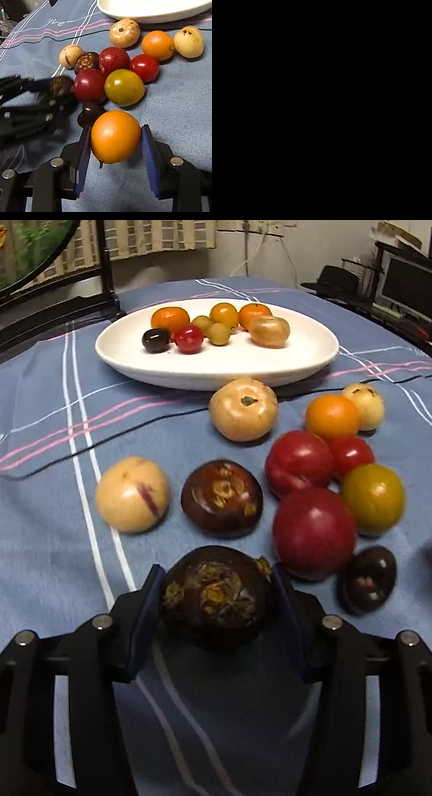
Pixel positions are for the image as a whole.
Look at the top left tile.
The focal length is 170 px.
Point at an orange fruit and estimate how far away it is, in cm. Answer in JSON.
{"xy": [115, 136], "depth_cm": 10.3}
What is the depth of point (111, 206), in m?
0.121
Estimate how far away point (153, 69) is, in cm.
18.1
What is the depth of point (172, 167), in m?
0.071
